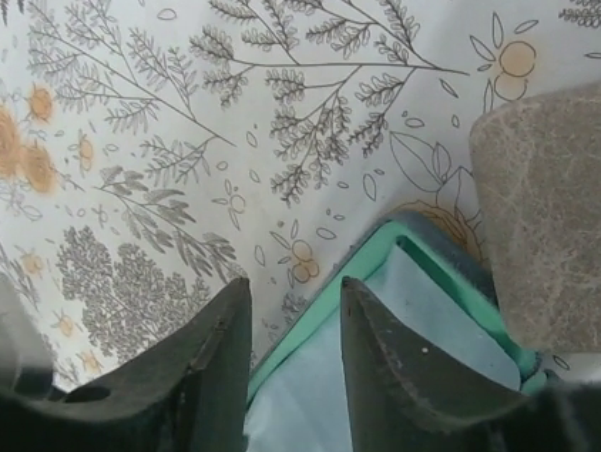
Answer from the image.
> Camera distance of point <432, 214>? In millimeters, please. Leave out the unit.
192
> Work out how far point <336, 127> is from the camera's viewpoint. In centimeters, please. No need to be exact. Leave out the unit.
21
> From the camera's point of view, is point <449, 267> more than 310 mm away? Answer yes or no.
no
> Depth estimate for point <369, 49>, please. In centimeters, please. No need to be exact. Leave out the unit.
19
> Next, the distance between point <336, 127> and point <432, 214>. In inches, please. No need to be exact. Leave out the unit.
2
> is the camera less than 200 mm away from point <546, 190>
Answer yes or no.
yes
